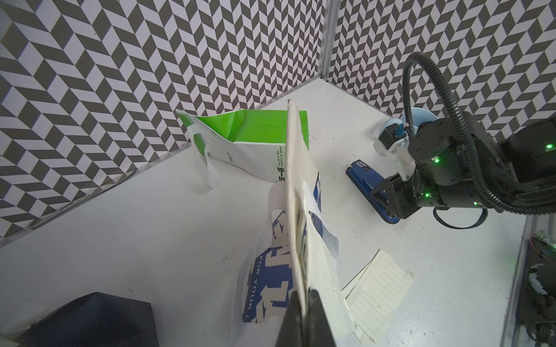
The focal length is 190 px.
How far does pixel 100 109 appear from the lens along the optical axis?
35.3cm

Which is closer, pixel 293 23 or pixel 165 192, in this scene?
pixel 165 192

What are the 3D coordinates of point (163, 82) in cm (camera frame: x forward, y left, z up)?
(40.1, 27.2, 20.1)

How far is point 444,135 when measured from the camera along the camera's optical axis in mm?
221

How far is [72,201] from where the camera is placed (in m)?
0.40

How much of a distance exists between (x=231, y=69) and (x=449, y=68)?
0.57 metres

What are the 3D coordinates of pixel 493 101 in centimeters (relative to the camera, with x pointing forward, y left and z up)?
(49.8, -50.7, 20.7)

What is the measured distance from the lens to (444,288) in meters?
0.35

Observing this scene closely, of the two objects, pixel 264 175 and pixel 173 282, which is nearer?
pixel 173 282

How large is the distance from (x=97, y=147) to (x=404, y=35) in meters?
0.78

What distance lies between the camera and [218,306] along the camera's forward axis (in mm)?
308

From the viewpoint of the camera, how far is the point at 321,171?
48.4cm

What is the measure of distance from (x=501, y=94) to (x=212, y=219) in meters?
0.74

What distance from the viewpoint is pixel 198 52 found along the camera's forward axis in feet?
1.36

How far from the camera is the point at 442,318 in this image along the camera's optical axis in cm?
32.2

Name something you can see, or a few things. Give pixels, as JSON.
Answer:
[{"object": "paper bag", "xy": [293, 180]}]

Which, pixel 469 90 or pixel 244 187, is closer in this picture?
pixel 244 187

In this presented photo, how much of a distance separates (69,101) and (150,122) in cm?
11.7
